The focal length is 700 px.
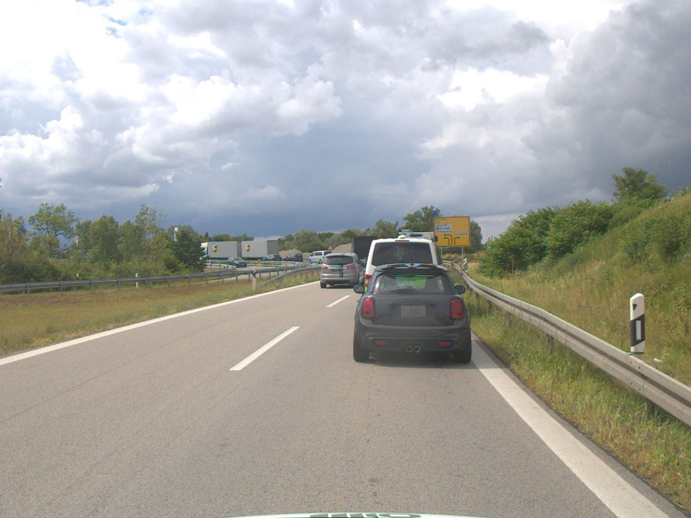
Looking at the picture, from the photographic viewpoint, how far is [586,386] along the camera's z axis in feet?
25.9

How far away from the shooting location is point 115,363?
10125 millimetres

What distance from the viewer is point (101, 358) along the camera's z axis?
1062 cm

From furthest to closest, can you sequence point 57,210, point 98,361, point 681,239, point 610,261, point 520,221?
point 57,210 → point 520,221 → point 610,261 → point 681,239 → point 98,361

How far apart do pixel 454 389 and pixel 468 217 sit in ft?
237

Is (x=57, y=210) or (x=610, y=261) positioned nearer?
(x=610, y=261)

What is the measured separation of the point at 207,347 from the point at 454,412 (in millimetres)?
5937

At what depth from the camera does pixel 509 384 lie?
8503mm

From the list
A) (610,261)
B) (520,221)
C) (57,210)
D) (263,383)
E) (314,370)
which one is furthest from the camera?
(57,210)

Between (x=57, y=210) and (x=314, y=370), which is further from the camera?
(x=57, y=210)

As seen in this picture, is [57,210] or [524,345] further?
[57,210]

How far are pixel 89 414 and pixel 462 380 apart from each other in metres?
4.47

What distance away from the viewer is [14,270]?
5515cm

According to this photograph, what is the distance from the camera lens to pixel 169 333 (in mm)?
14170

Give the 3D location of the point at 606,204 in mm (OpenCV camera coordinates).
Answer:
(17424, -3460, 47074)

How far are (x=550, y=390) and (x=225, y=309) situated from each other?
13.8 m

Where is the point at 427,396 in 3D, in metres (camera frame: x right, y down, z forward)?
(0.91, 1.45, 7.73)

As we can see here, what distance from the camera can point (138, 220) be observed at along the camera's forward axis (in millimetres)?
77971

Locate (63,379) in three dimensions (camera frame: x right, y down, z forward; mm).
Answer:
(-3591, 1463, 8792)

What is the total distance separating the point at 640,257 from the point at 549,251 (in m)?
23.9

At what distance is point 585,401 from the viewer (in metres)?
7.09

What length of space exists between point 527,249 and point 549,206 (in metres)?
4.47

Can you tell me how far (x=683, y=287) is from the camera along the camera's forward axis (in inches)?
728
